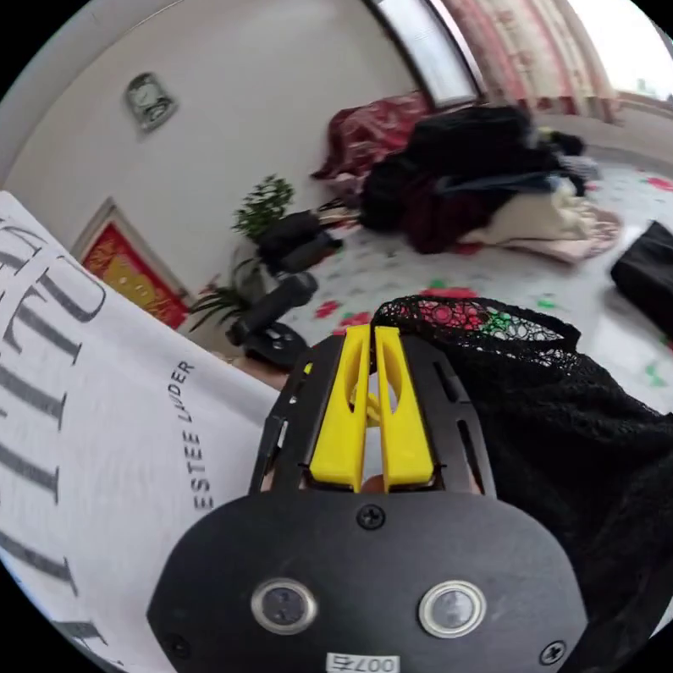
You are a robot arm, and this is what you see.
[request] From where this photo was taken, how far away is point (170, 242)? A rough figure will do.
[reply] Roughly 148 cm from the viewpoint.
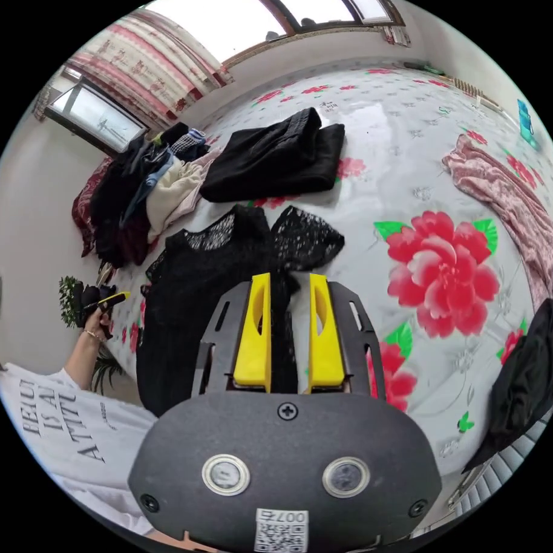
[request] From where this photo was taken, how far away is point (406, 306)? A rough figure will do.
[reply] Roughly 20 cm from the viewpoint.
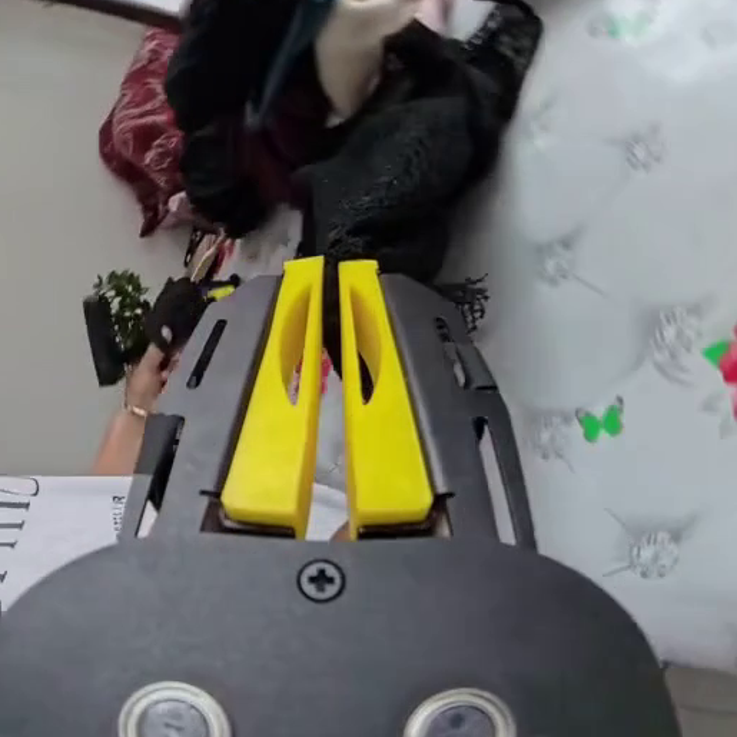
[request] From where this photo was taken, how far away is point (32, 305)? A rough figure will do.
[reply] Roughly 149 cm from the viewpoint.
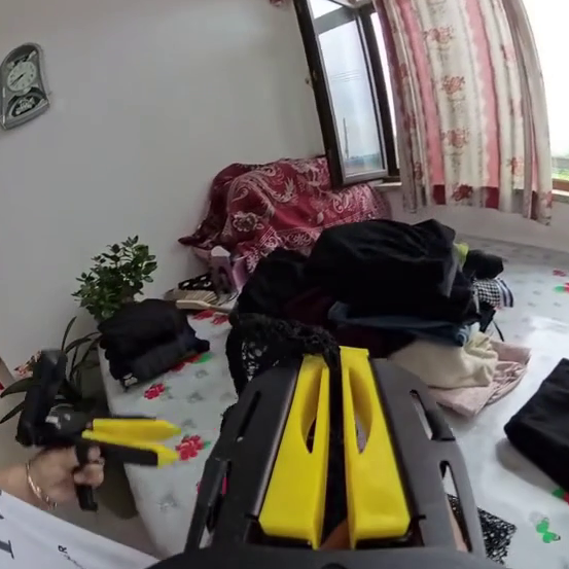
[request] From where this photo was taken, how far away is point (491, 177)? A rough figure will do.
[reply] Roughly 145 cm from the viewpoint.
